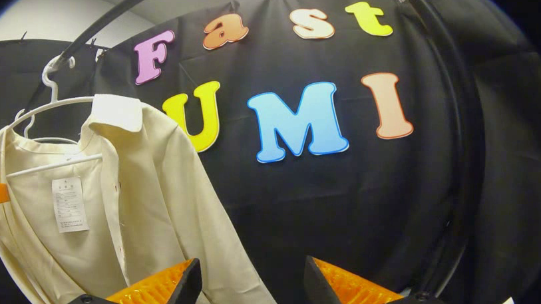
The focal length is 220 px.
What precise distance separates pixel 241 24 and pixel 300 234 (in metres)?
1.21

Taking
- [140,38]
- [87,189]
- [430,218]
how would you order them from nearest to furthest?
[87,189] → [430,218] → [140,38]

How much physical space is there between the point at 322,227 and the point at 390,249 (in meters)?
0.40

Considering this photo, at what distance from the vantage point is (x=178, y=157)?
11.00 inches

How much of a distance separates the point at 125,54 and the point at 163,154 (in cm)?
143.2

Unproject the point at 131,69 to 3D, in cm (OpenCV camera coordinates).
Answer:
(-88.4, -64.7, 108.5)

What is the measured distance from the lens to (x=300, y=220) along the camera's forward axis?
0.88 metres

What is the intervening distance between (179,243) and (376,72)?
0.99 metres

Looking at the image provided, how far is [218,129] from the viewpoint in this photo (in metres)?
0.92

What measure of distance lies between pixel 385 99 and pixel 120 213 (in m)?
0.95

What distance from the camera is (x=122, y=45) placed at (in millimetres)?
1097

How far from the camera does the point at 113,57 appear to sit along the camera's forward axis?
110.8 cm

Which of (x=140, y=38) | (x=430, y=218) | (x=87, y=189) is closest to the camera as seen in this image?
(x=87, y=189)

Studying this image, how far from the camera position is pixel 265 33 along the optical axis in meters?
0.90

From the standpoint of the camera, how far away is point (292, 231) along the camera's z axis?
0.89 metres

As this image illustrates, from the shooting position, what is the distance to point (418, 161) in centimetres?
76.9

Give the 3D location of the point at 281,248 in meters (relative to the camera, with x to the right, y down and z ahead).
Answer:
(0.061, 0.511, 0.908)

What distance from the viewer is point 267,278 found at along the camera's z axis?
948 millimetres

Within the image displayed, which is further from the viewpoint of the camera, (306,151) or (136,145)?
(306,151)

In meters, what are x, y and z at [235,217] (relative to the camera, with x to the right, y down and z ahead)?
(-0.156, 0.340, 0.921)

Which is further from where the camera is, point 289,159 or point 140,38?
point 140,38

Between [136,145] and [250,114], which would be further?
[250,114]

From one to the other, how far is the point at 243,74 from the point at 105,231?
0.90m
